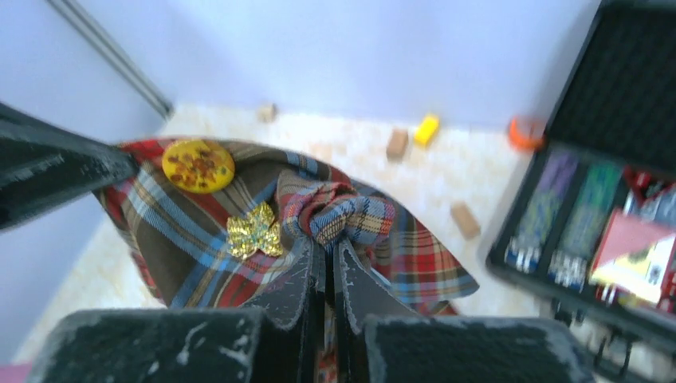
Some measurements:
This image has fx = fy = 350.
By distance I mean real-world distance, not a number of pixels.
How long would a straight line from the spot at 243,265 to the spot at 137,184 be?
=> 8.3 cm
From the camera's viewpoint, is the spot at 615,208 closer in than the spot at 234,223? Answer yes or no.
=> No
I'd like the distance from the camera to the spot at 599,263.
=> 40.0 cm
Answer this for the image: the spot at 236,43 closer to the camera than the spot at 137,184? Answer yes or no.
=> No
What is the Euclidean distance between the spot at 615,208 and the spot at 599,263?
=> 8.4 cm
